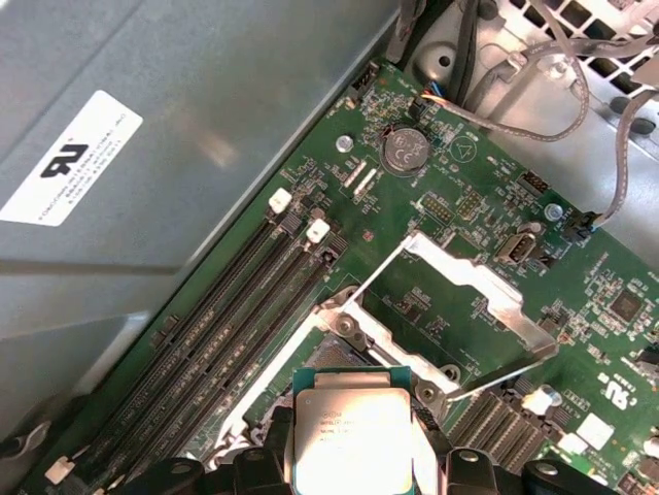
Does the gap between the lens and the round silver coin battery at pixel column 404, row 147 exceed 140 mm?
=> yes
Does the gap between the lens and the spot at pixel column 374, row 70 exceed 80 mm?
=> yes
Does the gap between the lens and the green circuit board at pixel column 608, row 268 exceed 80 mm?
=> yes
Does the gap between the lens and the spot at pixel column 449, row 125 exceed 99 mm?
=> yes
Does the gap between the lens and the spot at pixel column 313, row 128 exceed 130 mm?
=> yes
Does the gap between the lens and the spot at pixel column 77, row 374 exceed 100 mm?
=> yes
